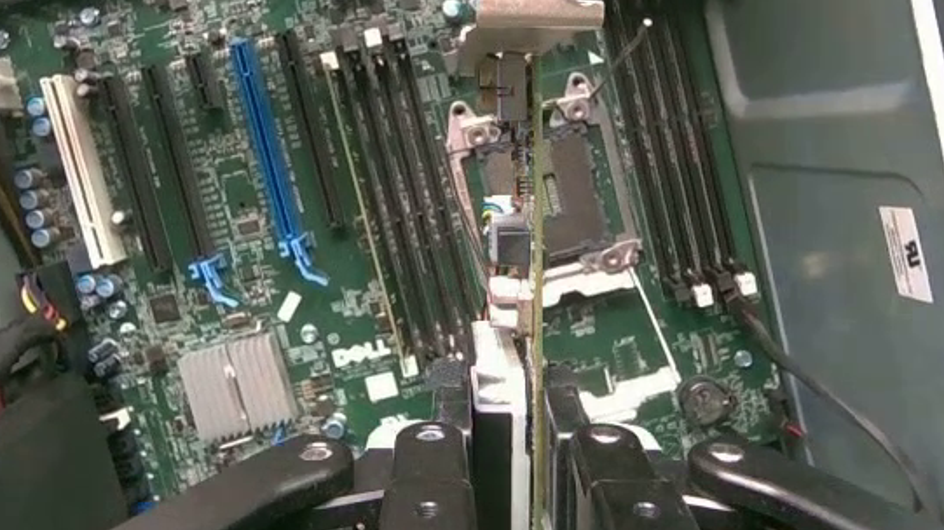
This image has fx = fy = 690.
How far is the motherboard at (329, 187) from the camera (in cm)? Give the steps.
Physical span ≈ 31.7 cm
Opposite edges: (35, 240), (722, 118)
Span in the image = √((722 - 35)² + (240 - 118)²) = 698 px
Distance = focal length · physical span / span in the image = 690 · 31.7 / 698 = 31.3 cm
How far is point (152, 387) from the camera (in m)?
0.317
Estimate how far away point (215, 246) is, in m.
0.314
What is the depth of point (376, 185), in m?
0.312
